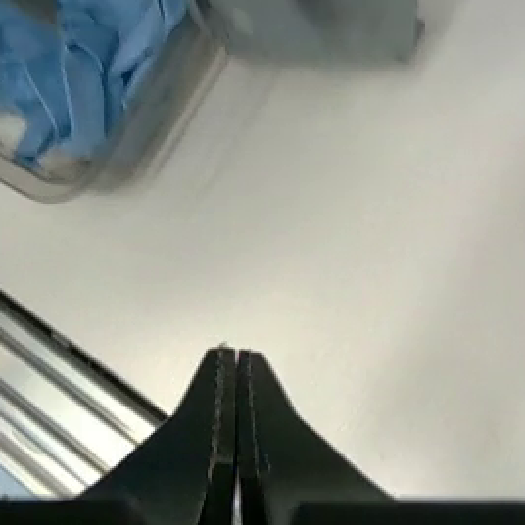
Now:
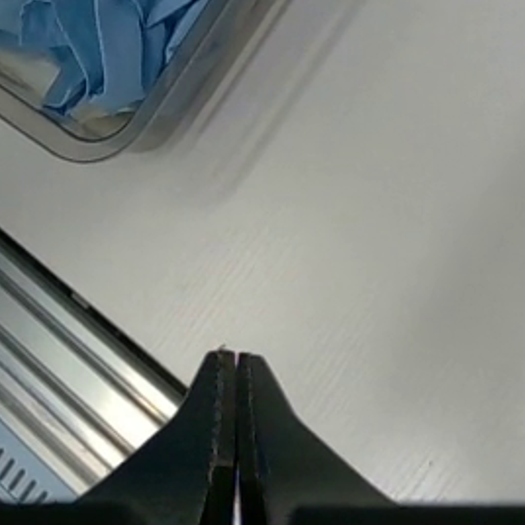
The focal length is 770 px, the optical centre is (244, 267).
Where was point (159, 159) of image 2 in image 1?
[122, 200]
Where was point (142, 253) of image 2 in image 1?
[110, 286]
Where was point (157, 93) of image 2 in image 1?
[115, 138]
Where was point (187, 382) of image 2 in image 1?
[157, 401]
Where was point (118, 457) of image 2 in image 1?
[96, 476]
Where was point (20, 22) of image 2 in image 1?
out of view
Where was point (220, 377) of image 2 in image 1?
on the gripper
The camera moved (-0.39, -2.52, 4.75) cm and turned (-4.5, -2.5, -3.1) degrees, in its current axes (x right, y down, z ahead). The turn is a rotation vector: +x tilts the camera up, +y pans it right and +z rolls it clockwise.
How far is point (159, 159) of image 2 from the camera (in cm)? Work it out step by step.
In image 1: (122, 200)
Lens distortion: small
Without the rotation = (122, 200) rotated by (4.5, 2.5, 3.1) degrees = (161, 133)
Shift in y = 133 − 159 = -26 px
Pixels from centre = 133 − 267 = -134 px
Depth = (focal length × move down − pixels from centre × move ahead) / shift = (770 × (-2.52) − (-134) × 4.75) / (-26) = (-1940.4 − (-636.5)) / (-26) = -1303.9 / (-26) = 50.2 cm
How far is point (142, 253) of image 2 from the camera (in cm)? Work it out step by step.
In image 1: (110, 286)
Lens distortion: small
Without the rotation = (110, 286) rotated by (4.5, 2.5, 3.1) degrees = (145, 219)
Shift in y = 219 − 253 = -34 px
Pixels from centre = 219 − 267 = -48 px
Depth = (focal length × move down − pixels from centre × move ahead) / shift = (770 × (-2.52) − (-48) × 4.75) / (-34) = (-1940.4 − (-228)) / (-34) = -1712.4 / (-34) = 50.4 cm
